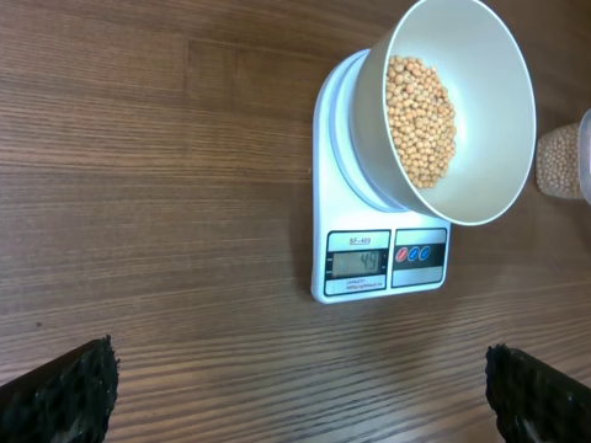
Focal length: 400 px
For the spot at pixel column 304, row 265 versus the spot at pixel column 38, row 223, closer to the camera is the spot at pixel column 38, row 223.
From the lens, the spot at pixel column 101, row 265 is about 27cm away.
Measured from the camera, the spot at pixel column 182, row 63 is 29cm away.
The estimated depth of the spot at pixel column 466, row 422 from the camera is 43cm.
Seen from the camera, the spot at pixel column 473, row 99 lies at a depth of 35cm.
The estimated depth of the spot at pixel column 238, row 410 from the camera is 31cm.
